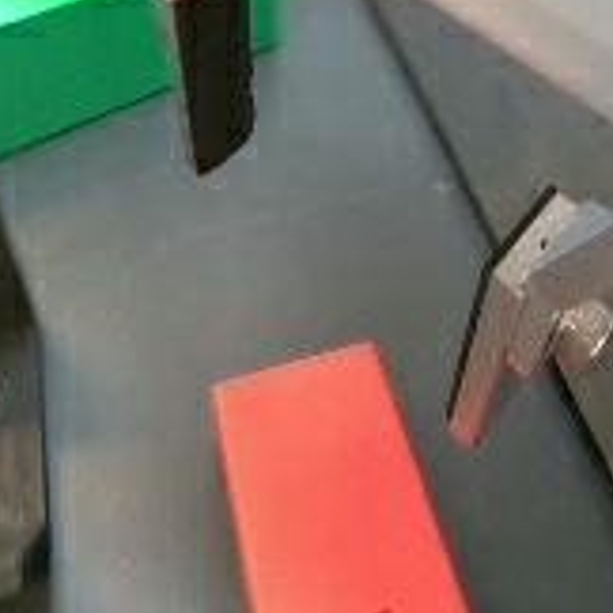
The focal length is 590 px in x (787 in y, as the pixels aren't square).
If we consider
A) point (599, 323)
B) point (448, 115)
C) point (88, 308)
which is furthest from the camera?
point (448, 115)

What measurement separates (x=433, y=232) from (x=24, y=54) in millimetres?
207

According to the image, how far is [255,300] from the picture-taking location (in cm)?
26.6

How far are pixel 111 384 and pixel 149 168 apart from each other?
4.03 inches

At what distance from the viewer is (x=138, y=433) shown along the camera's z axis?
229 millimetres

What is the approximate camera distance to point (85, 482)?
0.712 ft

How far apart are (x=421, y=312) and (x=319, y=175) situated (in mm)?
82

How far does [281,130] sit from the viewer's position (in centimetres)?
32.8

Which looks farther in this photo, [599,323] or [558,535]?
[558,535]

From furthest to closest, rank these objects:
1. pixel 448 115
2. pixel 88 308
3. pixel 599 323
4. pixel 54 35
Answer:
pixel 448 115 > pixel 54 35 > pixel 88 308 > pixel 599 323

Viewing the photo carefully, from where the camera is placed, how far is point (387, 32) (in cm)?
38.3

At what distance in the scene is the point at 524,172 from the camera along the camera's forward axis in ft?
0.916

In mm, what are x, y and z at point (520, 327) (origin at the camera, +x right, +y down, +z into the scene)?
(41, 3, 114)

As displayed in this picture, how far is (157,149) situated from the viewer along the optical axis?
315mm

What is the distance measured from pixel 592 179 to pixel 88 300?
0.221 m

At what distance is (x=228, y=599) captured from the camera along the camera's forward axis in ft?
0.647

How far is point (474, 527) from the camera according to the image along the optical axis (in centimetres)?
21.5

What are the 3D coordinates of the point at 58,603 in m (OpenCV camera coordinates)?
(-0.084, 0.076, 0.194)

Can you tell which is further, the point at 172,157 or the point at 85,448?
the point at 172,157

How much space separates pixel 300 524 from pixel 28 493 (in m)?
0.099

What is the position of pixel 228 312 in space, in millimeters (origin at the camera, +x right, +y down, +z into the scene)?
(-34, 2, 262)

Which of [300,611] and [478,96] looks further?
[478,96]

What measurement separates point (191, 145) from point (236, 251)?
0.113 m
